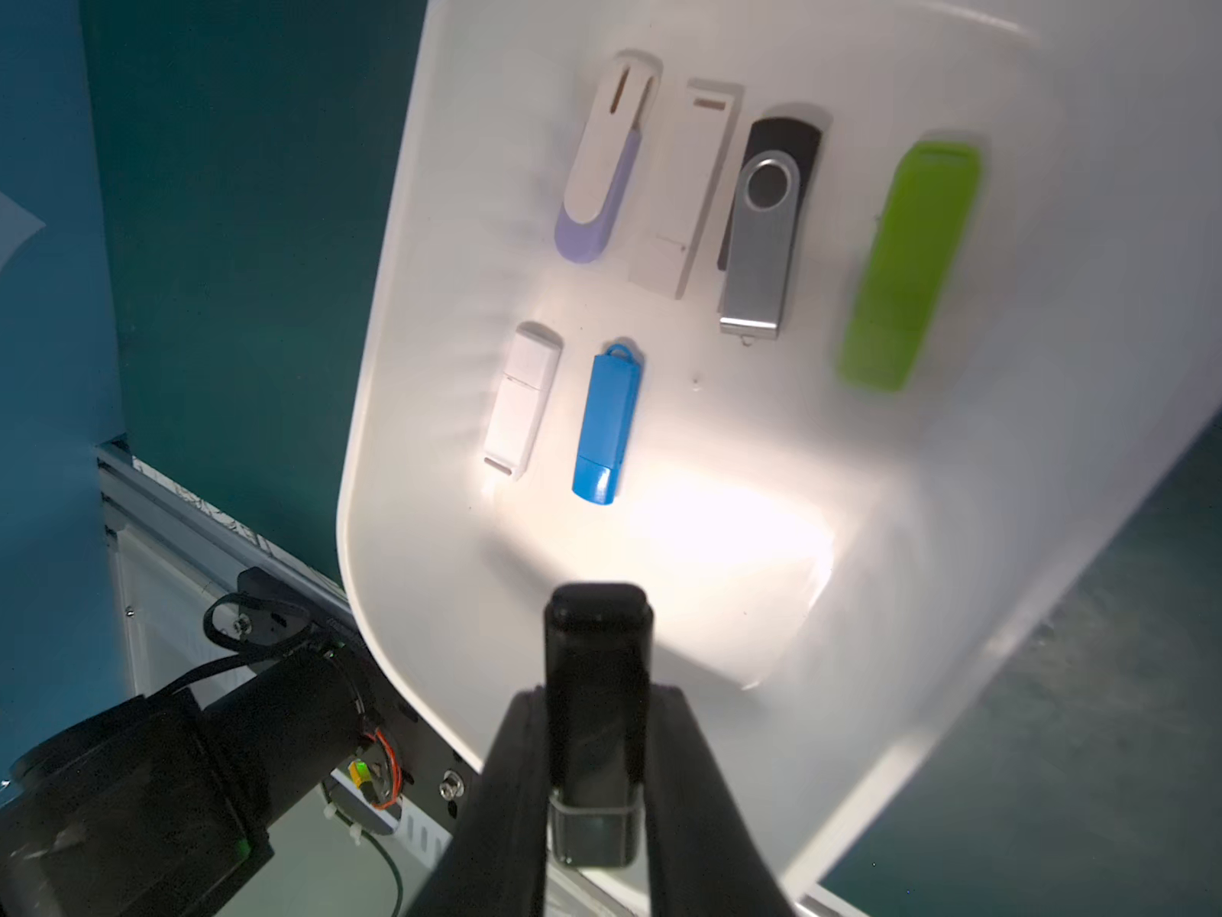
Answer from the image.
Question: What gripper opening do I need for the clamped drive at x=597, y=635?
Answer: 1.6 centimeters.

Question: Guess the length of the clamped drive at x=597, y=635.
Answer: 4.5 centimeters.

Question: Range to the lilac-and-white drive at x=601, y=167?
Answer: 16.8 centimeters.

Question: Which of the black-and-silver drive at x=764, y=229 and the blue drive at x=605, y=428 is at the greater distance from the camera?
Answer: The blue drive.

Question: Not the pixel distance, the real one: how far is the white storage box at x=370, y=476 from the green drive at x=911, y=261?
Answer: 17.6 centimeters.

